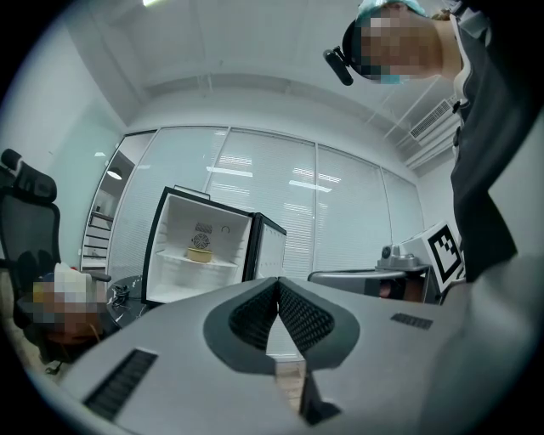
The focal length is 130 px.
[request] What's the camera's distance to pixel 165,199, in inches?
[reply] 15.9 inches
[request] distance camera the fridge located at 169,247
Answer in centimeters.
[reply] 53.8 centimeters
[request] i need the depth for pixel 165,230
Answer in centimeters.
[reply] 47.2 centimeters
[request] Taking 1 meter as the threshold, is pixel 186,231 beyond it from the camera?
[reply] nope
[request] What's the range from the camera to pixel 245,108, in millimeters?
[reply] 1435 millimeters
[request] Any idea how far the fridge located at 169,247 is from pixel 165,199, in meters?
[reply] 0.286 meters
